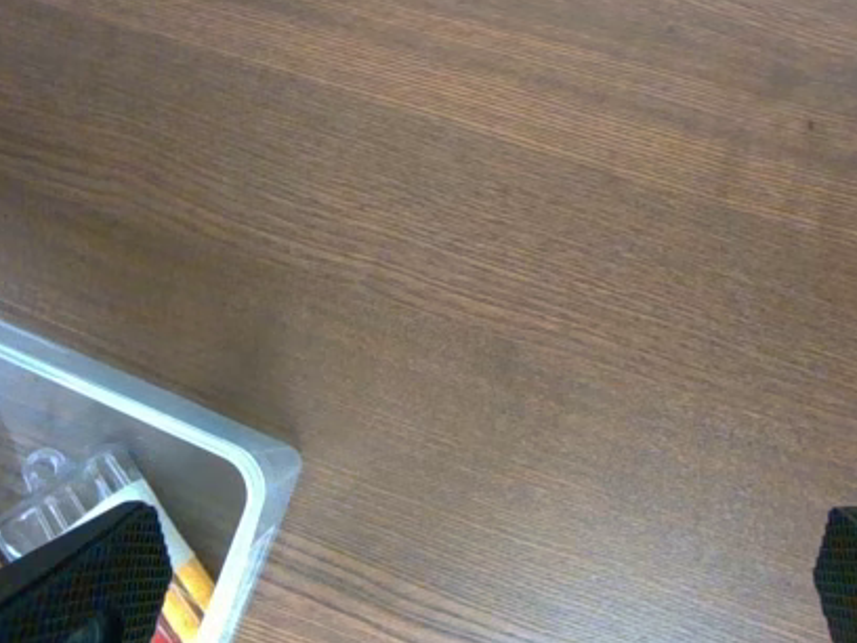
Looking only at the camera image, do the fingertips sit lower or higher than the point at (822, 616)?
higher
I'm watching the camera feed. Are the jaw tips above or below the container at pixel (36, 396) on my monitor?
below
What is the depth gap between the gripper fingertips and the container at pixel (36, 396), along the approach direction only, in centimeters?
24.1 cm
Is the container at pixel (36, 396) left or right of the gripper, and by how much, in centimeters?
24.9 cm left
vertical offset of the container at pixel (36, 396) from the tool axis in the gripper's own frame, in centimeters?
13.8 cm down
